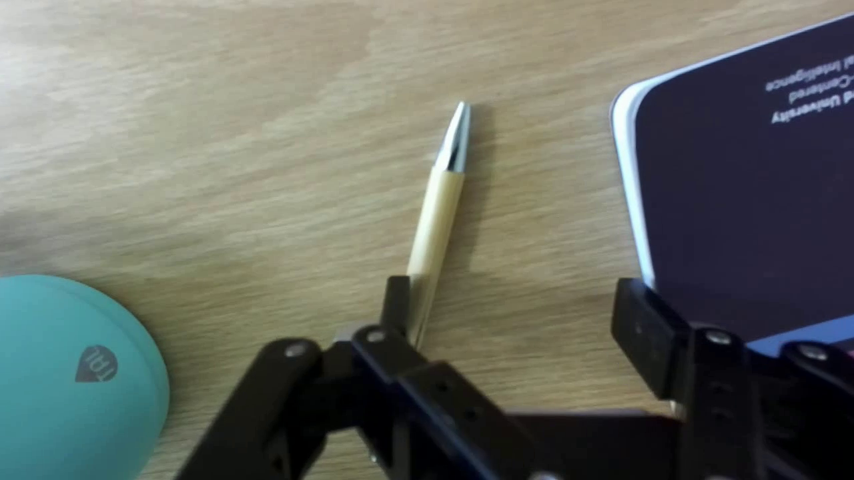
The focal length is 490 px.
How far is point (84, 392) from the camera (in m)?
0.144
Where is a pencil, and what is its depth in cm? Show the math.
Pixel: (434, 223)
Edge pixels: (418, 219), (452, 228)
Apparent size = sqrt((452 - 418)**2 + (228 - 219)**2) = 35 px
Physical size ~ 1.2 cm
Distance = focal length * physical size / apparent size = 490 * 1.2 / 35 = 16.8 cm
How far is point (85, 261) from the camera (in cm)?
17.2
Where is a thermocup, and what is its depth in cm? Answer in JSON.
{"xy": [60, 419], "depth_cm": 13.5}
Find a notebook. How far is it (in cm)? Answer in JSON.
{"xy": [747, 201], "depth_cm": 15.5}
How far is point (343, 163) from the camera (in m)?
0.162
